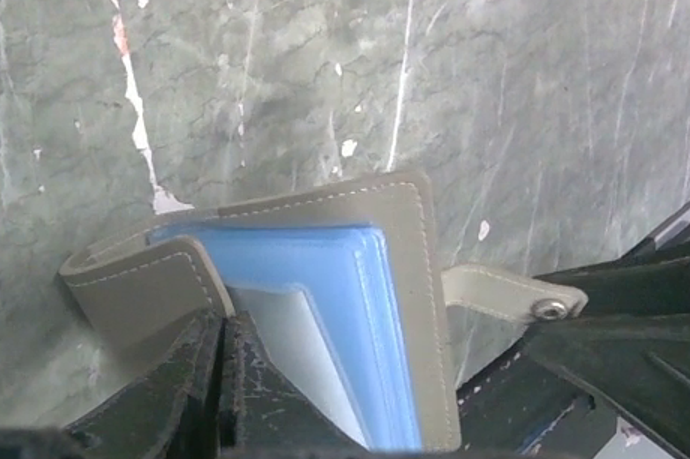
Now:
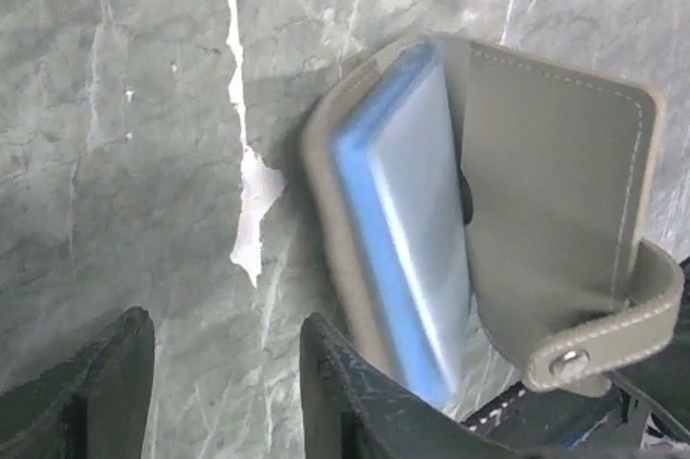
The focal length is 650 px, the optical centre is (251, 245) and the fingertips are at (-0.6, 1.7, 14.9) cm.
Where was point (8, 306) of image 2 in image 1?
out of view
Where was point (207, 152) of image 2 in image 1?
[119, 195]
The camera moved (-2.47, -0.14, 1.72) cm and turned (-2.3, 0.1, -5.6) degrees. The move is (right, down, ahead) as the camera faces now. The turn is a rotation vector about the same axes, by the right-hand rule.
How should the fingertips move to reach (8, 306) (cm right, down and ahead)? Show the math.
Match in image 1: out of view, so can't triangulate
Depth: about 14.3 cm
Right of the camera = (x - centre x) * depth / focal length = (8 - 251) * 14.3 / 650 = -5.3 cm
Down from the camera = (y - centre y) * depth / focal length = (306 - 245) * 14.3 / 650 = 1.3 cm
From the fingertips = (right, down, depth) - fingertips = (-5.3, 1.3, 14.3) - (-0.6, 1.7, 14.9) = (-4.7, -0.4, -0.6) cm
Would the fingertips close on that exact spot? maybe
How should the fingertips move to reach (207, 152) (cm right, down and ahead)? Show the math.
Match in image 1: (119, 195)
Lens distortion: small
With the camera's turn undone = (119, 195) rotated by (2.3, -0.1, 5.6) degrees = (124, 156)
Parallax in x = 124 - 207 = -83 px
Pixels from centre = 124 - 251 = -127 px
Depth = (focal length * move right - pixels from centre * move ahead) / parallax = (650 * (-2.47) - (-127) * 1.72) / (-83) = (-1605.5 - (-218.44)) / (-83) = -1387.06 / (-83) = 16.7 cm
Right of the camera = (x - centre x) * depth / focal length = (207 - 251) * 16.7 / 650 = -1.1 cm
Down from the camera = (y - centre y) * depth / focal length = (152 - 245) * 16.7 / 650 = -2.4 cm
From the fingertips = (right, down, depth) - fingertips = (-1.1, -2.4, 16.7) - (-0.6, 1.7, 14.9) = (-0.5, -4.1, 1.8) cm
Would the fingertips close on that exact spot? no
